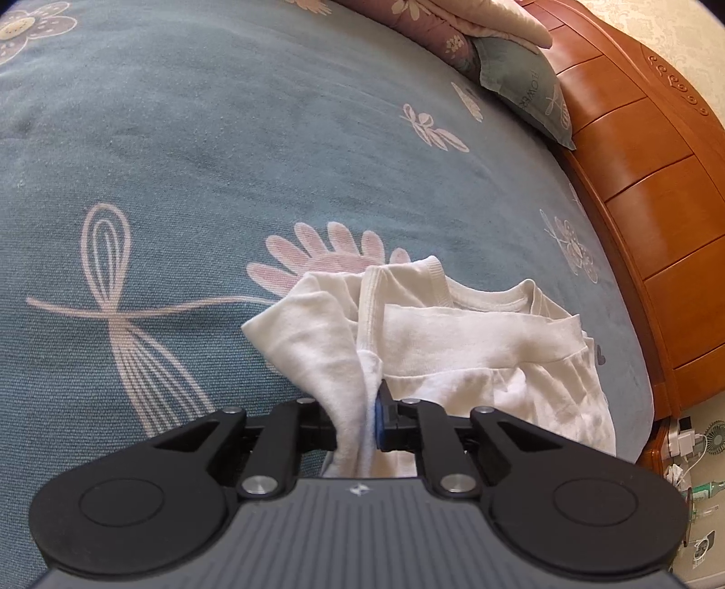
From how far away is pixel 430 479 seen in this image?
0.065m

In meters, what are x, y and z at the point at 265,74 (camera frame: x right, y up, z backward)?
(-0.088, 0.215, -0.253)

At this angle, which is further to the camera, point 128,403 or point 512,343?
point 512,343

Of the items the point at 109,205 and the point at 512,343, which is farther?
the point at 512,343

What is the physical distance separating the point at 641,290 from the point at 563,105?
59.4 centimetres

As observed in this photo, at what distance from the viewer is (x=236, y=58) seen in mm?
240

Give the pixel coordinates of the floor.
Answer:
(707, 467)

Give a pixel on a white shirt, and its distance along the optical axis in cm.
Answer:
(476,335), 22.9 cm

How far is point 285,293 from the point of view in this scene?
0.584 ft

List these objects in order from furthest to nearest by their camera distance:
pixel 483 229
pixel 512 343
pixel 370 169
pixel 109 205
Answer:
pixel 483 229
pixel 370 169
pixel 512 343
pixel 109 205

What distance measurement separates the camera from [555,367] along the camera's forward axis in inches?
11.33

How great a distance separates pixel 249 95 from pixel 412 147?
184 millimetres

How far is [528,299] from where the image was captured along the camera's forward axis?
322mm

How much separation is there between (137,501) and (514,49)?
3.479 feet

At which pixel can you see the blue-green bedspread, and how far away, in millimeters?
(227, 159), 192 millimeters

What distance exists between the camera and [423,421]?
93mm

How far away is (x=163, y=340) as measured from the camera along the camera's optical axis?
0.131 m

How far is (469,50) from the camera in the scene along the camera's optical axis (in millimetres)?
670

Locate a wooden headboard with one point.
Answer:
[635,159]

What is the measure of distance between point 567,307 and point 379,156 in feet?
1.062

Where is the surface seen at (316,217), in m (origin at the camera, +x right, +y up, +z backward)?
(-0.028, 0.058, -0.218)
